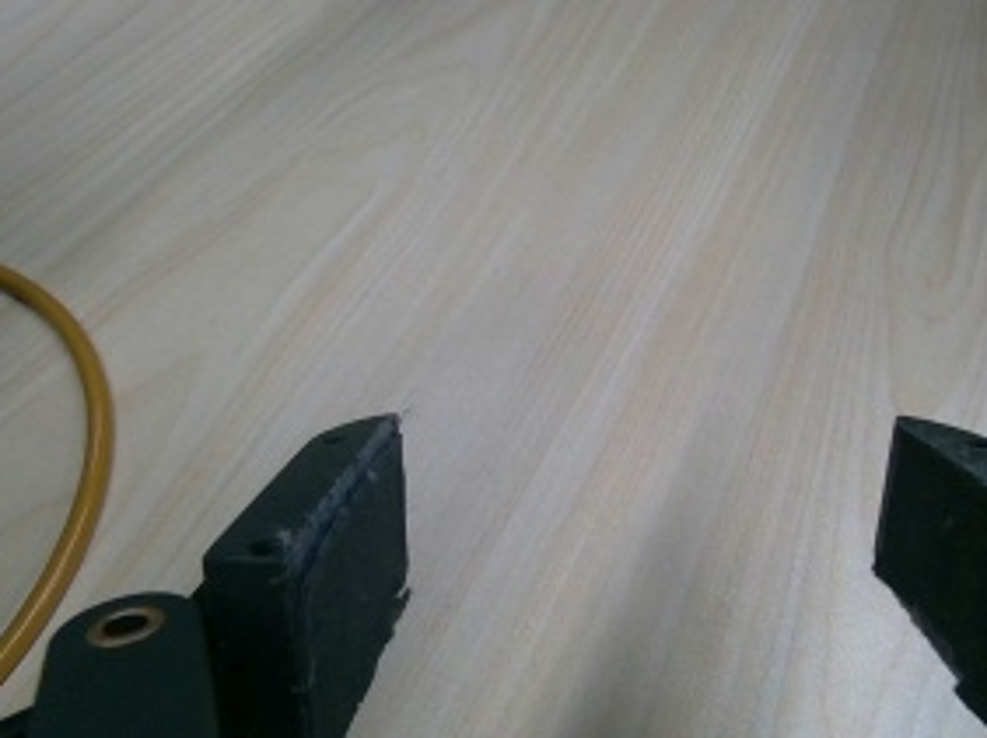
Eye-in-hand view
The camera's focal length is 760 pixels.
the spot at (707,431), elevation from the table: 0.0 centimeters
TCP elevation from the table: 5.4 centimeters
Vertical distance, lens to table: 15.3 centimeters
